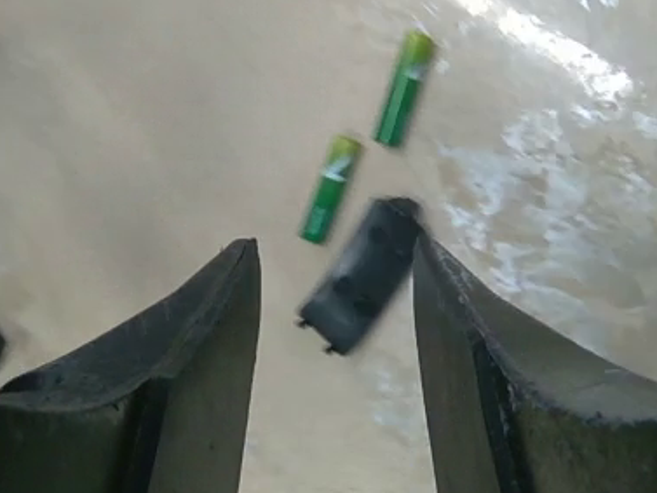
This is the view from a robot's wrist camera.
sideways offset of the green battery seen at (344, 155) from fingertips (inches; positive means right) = 0.1
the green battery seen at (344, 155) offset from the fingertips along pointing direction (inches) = 3.6
